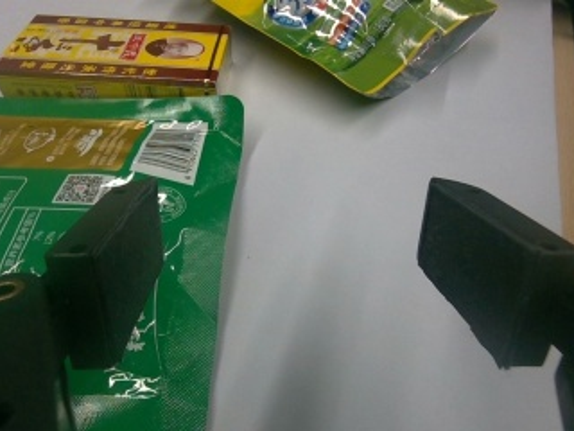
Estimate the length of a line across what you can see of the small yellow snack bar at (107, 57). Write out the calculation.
Actual size ≈ 12.1 cm
Edges: (3, 55), (227, 60)
Size in pixels = √((227 - 3)² + (60 - 55)²) = 224 px
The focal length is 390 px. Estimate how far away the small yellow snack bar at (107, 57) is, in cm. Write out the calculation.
Distance = focal length · actual size / size in pixels = 390 · 12.1 / 224 = 21.1 cm
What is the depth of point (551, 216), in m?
0.184
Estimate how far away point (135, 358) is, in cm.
13.0
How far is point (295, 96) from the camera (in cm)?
23.3
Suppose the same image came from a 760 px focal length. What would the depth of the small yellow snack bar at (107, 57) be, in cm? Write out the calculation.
Distance = focal length · actual size / size in pixels = 760 · 12.1 / 224 = 41.1 cm
